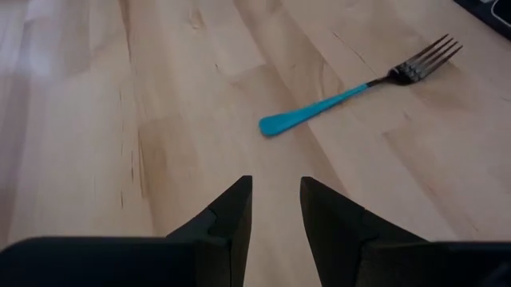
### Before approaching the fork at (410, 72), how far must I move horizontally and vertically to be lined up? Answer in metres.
Jog 0.121 meters right and 0.040 meters up.

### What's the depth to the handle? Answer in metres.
Roughly 0.213 meters.

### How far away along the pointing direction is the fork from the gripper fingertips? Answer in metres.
Roughly 0.132 meters.

